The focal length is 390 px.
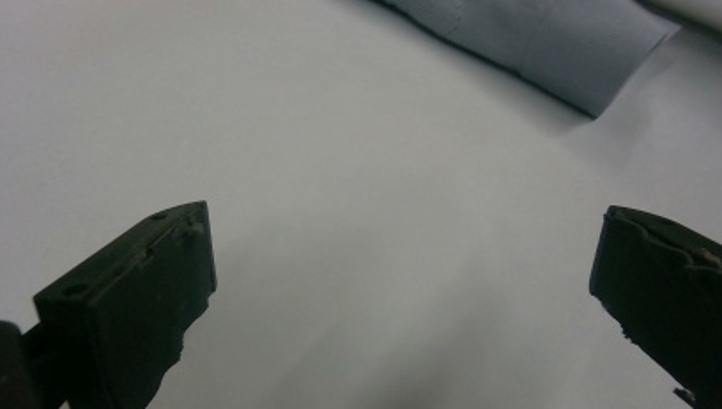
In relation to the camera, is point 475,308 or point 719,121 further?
point 719,121

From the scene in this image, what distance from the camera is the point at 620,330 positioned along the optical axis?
14.9cm

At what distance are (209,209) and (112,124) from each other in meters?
0.07

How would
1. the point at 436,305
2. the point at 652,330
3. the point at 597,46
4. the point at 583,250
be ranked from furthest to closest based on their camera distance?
the point at 597,46 > the point at 583,250 > the point at 436,305 > the point at 652,330

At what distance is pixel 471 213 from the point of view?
17.7 cm

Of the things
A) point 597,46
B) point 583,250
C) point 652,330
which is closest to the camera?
point 652,330

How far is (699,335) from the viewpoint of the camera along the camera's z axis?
0.06 meters

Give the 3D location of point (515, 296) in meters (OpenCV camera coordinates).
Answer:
(0.062, 0.037, 0.153)

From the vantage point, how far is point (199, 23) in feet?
0.81

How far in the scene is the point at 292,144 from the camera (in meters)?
0.19

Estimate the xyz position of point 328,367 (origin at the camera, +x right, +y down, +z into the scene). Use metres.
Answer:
(-0.011, 0.055, 0.130)

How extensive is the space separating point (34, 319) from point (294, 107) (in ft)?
0.46

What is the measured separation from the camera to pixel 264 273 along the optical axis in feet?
0.49

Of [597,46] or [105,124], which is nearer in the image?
[105,124]

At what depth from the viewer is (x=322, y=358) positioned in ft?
0.43

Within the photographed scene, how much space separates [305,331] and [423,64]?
0.18 m

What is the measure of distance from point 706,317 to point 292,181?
0.15 meters

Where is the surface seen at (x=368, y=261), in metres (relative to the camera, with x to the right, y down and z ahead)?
(0.003, 0.023, 0.157)

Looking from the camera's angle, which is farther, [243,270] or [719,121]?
[719,121]

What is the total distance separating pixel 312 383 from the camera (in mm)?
127

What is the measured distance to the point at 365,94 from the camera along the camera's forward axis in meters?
0.22

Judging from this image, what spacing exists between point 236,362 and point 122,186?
93mm

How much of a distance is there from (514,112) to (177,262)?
0.677 ft
